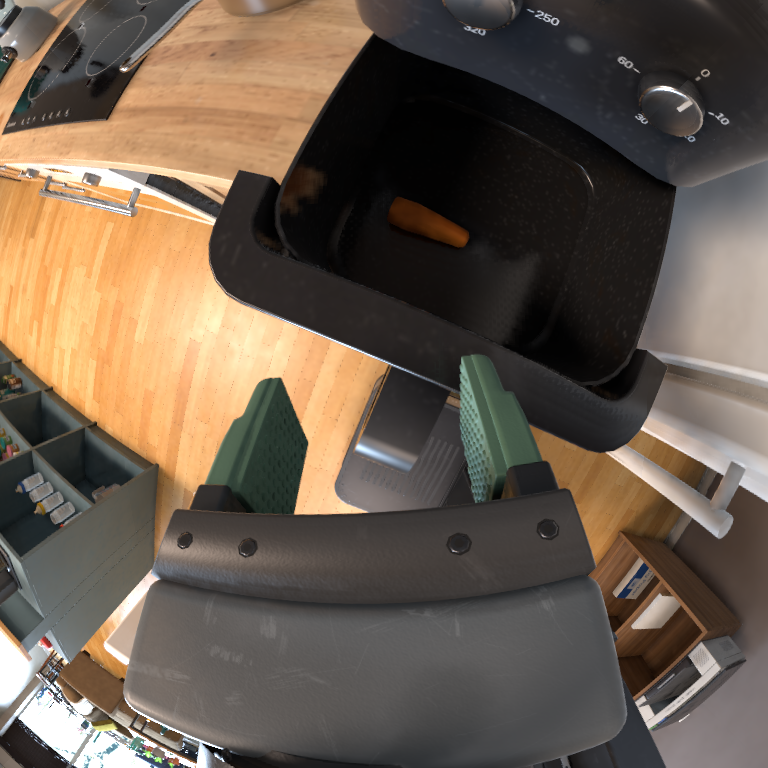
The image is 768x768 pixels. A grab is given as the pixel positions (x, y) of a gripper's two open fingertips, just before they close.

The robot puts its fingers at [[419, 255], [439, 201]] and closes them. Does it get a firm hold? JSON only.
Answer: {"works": true}

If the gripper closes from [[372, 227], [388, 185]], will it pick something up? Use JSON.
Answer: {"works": false, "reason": "slips"}

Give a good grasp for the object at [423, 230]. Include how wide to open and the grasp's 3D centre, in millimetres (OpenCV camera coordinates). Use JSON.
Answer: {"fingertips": [[420, 249], [437, 203]], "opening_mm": 45, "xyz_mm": [38, -135, 264]}

